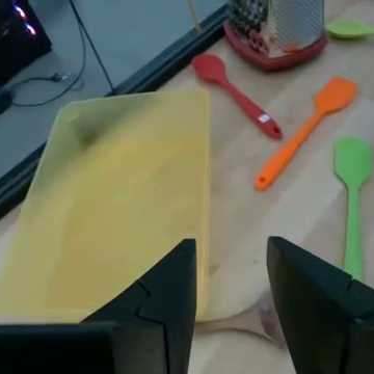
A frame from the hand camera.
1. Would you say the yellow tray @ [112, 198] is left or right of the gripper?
left
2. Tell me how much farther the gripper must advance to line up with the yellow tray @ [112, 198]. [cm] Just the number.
28.5
